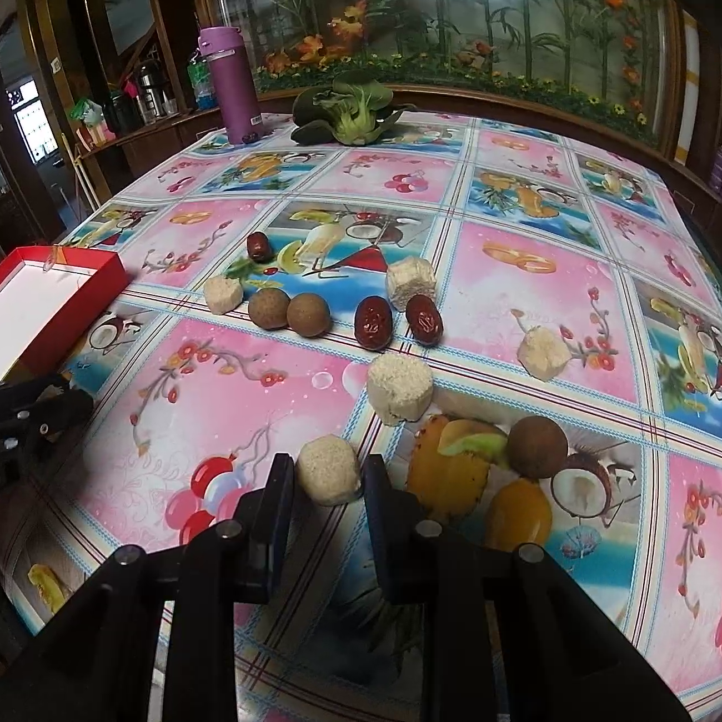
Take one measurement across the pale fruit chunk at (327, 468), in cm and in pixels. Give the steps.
Physical size ≈ 2.5 cm
Endpoints: (321, 436), (335, 505)
Size in the image = √((335 − 321)² + (505 − 436)²) = 70 px
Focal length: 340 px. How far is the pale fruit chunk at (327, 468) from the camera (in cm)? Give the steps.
Depth = focal length × physical size / size in the image = 340 × 2.5 / 70 = 12.1 cm
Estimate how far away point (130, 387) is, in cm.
16.7
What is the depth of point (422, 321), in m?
0.148
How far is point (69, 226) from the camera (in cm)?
254.4
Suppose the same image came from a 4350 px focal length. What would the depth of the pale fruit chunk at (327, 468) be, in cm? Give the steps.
Depth = focal length × physical size / size in the image = 4350 × 2.5 / 70 = 155.4 cm
